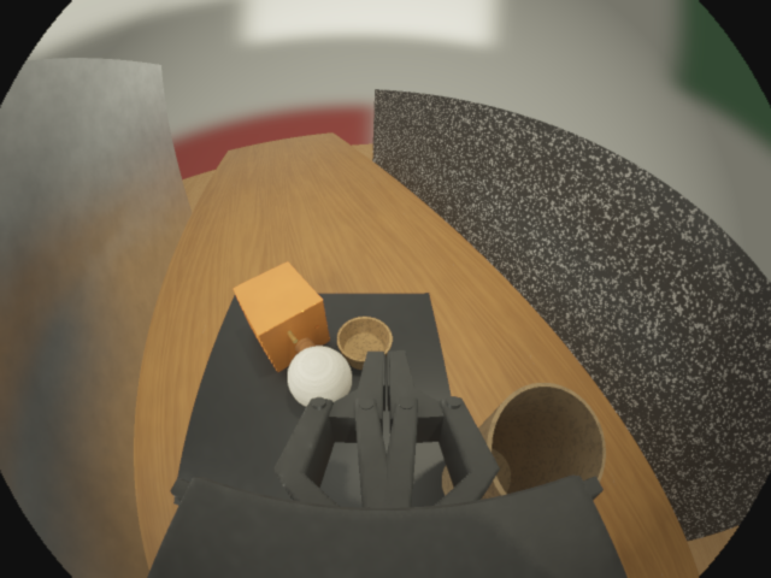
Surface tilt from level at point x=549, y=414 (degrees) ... 88
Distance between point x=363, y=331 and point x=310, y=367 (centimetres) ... 10.0
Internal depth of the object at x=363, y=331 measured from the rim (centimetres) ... 2.1
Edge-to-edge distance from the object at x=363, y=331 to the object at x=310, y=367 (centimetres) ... 0.7
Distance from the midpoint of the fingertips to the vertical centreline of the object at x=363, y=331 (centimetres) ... 9.6
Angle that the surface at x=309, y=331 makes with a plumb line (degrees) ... 1
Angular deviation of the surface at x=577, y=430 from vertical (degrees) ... 2
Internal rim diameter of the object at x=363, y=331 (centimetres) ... 5.0
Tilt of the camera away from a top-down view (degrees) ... 46
